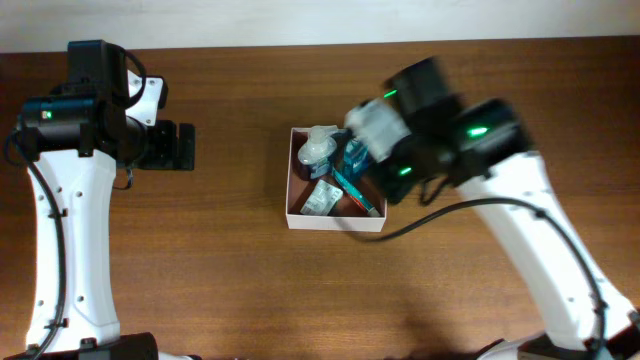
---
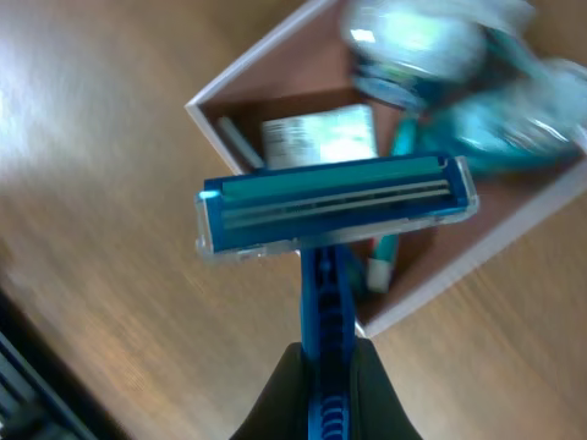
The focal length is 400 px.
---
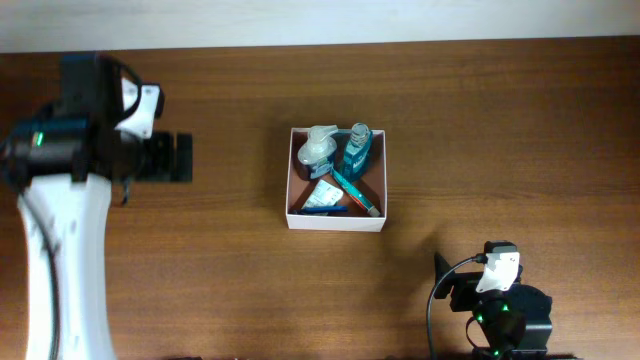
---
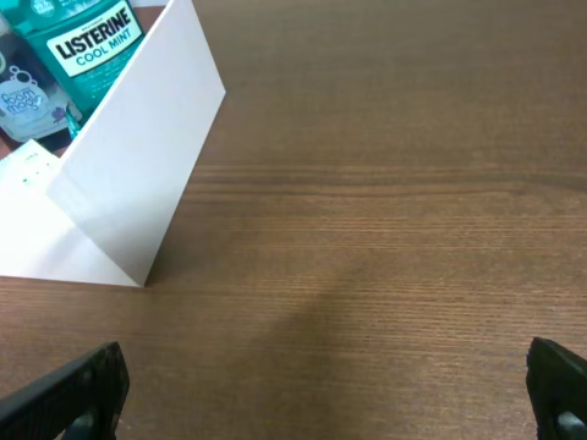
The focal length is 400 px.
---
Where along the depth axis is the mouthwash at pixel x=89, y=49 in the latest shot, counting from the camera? 25.9 cm
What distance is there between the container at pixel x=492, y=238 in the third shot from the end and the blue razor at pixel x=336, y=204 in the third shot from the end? 21.8 cm
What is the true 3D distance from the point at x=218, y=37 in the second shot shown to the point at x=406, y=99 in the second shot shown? 17.8 cm
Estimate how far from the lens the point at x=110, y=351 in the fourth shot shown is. 9.2 cm
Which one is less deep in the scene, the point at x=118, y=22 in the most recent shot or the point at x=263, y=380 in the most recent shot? The point at x=263, y=380 in the most recent shot
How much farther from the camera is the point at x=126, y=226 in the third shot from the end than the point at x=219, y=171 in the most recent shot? 7.4 cm
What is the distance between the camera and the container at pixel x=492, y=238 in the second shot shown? 25.0 cm
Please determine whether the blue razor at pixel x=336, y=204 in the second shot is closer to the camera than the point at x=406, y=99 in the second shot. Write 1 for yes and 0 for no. 1
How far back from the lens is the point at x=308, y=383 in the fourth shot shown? 19.7 cm
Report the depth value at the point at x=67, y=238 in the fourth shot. 20.8 cm
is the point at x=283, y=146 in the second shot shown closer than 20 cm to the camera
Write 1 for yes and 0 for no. 0
